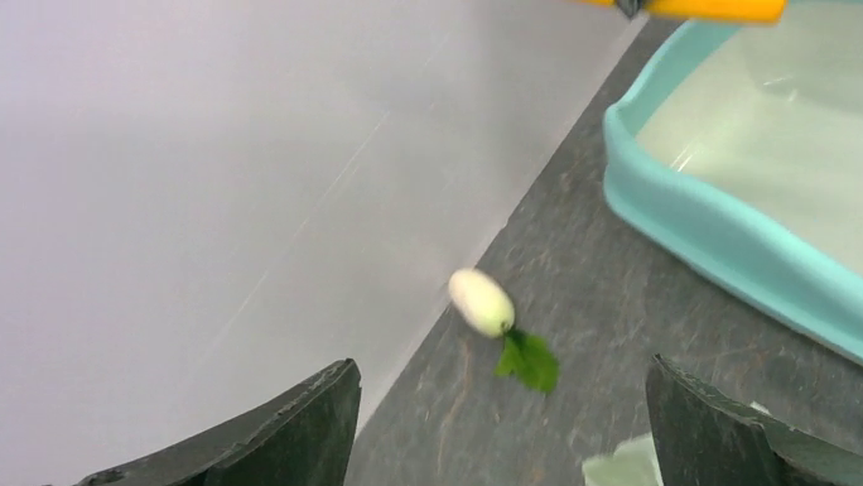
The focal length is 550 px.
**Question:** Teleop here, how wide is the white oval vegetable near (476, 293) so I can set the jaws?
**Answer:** The white oval vegetable near (476, 293): about 61 mm.

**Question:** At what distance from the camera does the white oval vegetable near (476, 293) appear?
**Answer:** The white oval vegetable near (476, 293) sits about 692 mm away.

